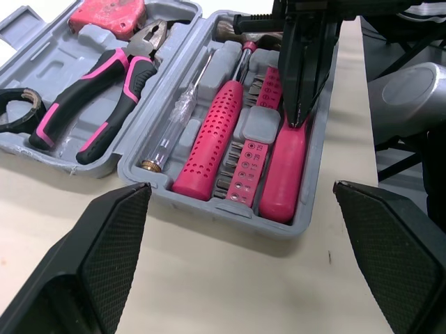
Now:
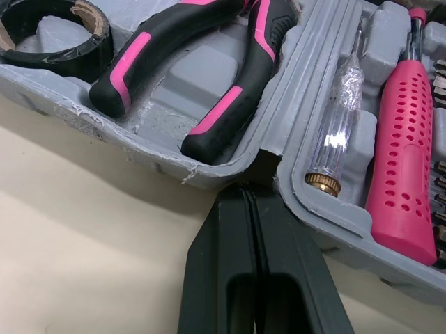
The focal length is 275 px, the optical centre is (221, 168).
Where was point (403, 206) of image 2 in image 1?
[191, 170]
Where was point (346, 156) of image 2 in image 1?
[176, 148]
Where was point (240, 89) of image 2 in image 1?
[107, 123]
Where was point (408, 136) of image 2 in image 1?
[208, 131]
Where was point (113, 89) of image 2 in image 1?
[38, 137]
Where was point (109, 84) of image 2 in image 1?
[35, 135]
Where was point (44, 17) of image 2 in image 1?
[9, 102]
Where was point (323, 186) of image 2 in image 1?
[148, 167]
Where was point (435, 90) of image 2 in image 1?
[248, 96]
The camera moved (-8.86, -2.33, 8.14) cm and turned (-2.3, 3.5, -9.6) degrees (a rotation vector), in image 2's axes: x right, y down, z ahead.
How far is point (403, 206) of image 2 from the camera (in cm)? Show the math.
Same point in image 1: (191, 170)
Lens distortion: small
Corrected for the turn = (191, 170) rotated by (2.3, -3.5, 9.6) degrees = (175, 152)
Disparity in x = 175 - 403 = -228 px
Pixels from centre = 175 - 221 = -46 px
Depth = (focal length × move right - pixels from centre × move ahead) / disparity = (275 × (-8.86) - (-46) × 8.14) / (-228) = (-2436.5 - (-374.44)) / (-228) = -2062.06 / (-228) = 9.0 cm
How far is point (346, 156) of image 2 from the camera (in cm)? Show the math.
Same point in image 1: (176, 148)
Lens distortion: small
Corrected for the turn = (176, 148) rotated by (2.3, -3.5, 9.6) degrees = (163, 128)
Disparity in x = 163 - 346 = -183 px
Pixels from centre = 163 - 221 = -58 px
Depth = (focal length × move right - pixels from centre × move ahead) / disparity = (275 × (-8.86) - (-58) × 8.14) / (-183) = (-2436.5 - (-472.12)) / (-183) = -1964.38 / (-183) = 10.7 cm
